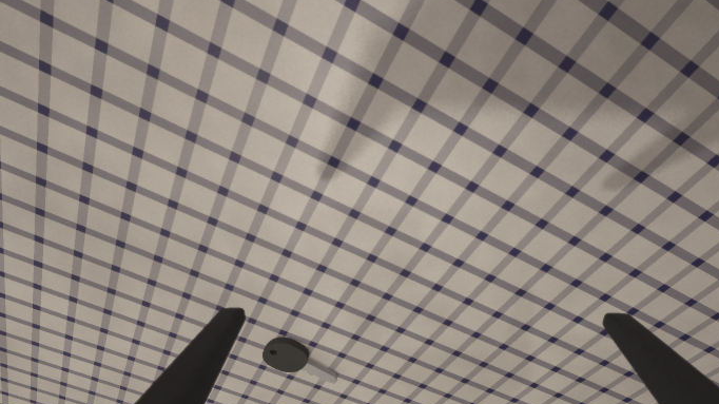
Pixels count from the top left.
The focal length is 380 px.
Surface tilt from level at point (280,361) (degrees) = 0
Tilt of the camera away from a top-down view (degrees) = 31
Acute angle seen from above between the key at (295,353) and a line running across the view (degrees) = 37
